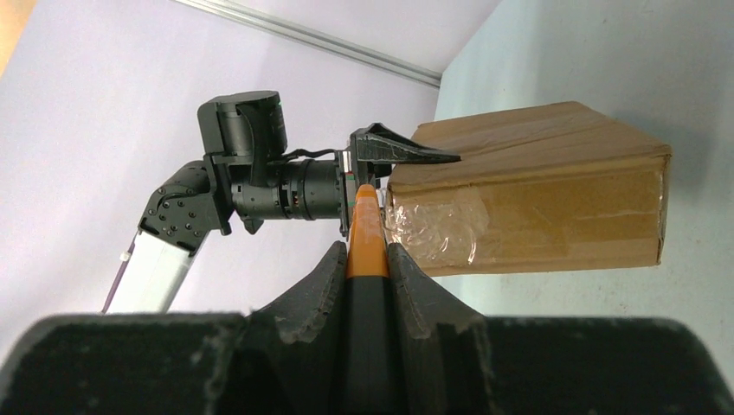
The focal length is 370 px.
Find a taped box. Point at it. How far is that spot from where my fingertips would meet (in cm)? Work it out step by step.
Where the fingertips would meet: pixel (368, 253), depth ≈ 14.9 cm
Taped box: pixel (549, 201), depth ≈ 23.0 cm
Ahead = object depth − fingertip depth = 23.0 − 14.9 = 8.1 cm
Right of the fingertips ≈ 11.2 cm
Down from the fingertips ≈ -2.2 cm
Straight-line distance = √(ahead² + right² + down²) = √(8.1² + 11.2² + (-2.2)²) = 14.0 cm
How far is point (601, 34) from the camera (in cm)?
40.1
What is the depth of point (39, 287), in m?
0.73
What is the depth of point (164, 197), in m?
0.33
